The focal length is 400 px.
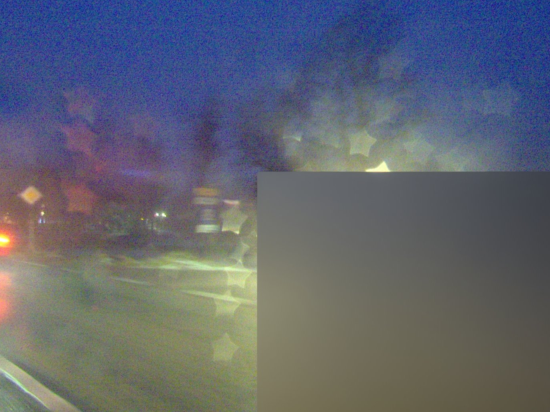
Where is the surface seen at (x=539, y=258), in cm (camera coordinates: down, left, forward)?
(276, -1413, 2171)

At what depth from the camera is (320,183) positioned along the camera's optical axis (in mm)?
23661

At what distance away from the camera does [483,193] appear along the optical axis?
80344 millimetres

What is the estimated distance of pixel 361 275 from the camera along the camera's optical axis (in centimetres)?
850

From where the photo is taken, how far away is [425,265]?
990 cm

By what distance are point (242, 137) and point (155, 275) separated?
1165cm

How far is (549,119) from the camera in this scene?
837 inches

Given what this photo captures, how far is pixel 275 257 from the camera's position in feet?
51.6

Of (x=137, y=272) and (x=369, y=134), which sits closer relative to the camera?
(x=137, y=272)

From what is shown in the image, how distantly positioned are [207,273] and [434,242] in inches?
247

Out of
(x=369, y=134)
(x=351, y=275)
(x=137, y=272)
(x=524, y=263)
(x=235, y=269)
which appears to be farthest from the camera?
(x=369, y=134)

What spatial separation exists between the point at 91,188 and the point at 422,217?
2334cm

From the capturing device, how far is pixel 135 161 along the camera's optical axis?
2280cm

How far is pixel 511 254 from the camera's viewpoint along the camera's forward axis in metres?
28.0

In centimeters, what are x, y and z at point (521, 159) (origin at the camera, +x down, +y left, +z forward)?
(-245, -1343, 2217)

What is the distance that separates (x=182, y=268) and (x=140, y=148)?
1349 cm

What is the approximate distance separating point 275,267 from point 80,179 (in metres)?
20.3

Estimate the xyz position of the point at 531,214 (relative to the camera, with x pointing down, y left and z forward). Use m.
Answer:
(0.47, -13.80, 21.87)

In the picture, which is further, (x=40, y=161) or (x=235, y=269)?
(x=40, y=161)

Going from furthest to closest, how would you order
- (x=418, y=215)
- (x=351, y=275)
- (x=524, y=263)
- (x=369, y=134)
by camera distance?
(x=369, y=134), (x=524, y=263), (x=418, y=215), (x=351, y=275)

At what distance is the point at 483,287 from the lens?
10.1m

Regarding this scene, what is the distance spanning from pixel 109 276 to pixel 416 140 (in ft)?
87.1

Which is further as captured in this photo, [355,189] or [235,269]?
[355,189]
